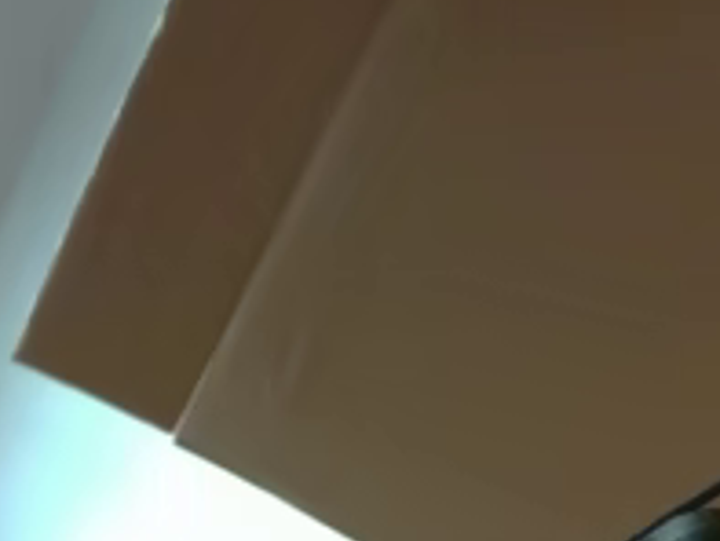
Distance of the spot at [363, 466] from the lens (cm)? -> 97.0 cm
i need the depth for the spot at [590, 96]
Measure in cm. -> 87.2 cm
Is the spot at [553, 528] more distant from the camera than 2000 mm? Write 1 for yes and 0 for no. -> 0
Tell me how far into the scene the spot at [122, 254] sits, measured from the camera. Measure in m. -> 0.966 m
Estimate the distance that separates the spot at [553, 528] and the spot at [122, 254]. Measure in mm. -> 391 mm
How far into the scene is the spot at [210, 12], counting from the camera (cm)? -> 89.7 cm
